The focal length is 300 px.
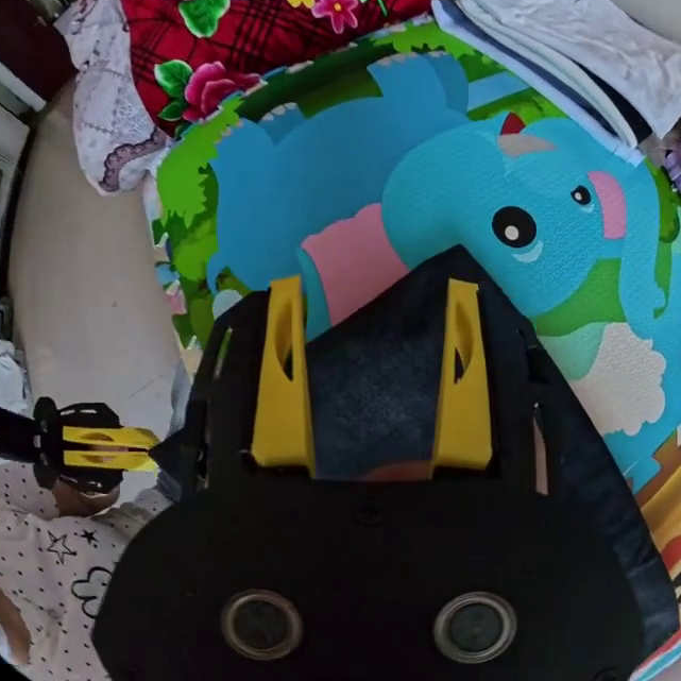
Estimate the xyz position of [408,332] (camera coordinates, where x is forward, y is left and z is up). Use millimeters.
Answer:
(318, -73, 8)

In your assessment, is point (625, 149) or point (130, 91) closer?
point (625, 149)

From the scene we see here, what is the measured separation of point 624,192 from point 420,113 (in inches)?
13.38

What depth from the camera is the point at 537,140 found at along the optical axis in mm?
306

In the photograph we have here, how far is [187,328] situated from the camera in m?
0.419

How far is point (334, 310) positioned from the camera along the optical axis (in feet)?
1.180

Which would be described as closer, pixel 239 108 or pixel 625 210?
pixel 625 210

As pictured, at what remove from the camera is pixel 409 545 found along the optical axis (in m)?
0.046

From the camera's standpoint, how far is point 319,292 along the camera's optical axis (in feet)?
1.197

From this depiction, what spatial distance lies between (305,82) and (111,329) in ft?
5.478

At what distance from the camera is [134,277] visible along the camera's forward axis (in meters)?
1.418

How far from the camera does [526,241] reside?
1.010ft

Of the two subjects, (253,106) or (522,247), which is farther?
(253,106)

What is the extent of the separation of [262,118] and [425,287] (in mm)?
393

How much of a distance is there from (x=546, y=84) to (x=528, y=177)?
20.0 cm

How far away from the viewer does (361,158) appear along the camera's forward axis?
36.4 cm

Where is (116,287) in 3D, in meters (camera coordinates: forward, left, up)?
(1.453, 1.305, 0.243)

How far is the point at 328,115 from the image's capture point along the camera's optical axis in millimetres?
379

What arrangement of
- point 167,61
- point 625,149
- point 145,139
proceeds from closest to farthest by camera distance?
point 625,149
point 167,61
point 145,139

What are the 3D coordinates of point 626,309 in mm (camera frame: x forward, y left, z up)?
(270, -363, 20)

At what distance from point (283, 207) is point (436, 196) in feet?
0.690

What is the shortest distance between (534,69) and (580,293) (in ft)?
1.241

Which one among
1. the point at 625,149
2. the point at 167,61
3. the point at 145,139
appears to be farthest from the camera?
the point at 145,139
